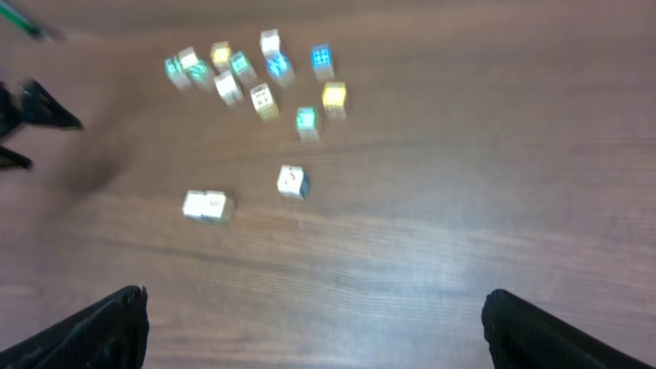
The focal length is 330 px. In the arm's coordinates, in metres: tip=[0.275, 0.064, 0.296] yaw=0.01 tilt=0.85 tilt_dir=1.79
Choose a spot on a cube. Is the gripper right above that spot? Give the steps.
Cube: pixel (292, 178)
Going straight down, the gripper lands at: (388, 317)
Gap right in the image ≈ -0.112 m
Gap up in the image ≈ 0.170 m
Image right, in the arm's axes = (cos(yaw), sin(yaw)) = (cos(0.01), sin(0.01)) = (1.000, 0.010)
Image up, in the arm's axes = (-sin(yaw), cos(yaw)) = (-0.010, 1.000)
Move = gap right × image right + gap up × image up = -0.112 × (1.000, 0.010) + 0.170 × (-0.010, 1.000) = (-0.114, 0.169) m
Target = tip + move = (0.275, 0.064) + (-0.114, 0.169) = (0.161, 0.233) m
Length of the move = √((-0.114)² + 0.169²) = 0.204 m
Lined up (within 0.02 m)? 0.204 ≥ 0.02, so no
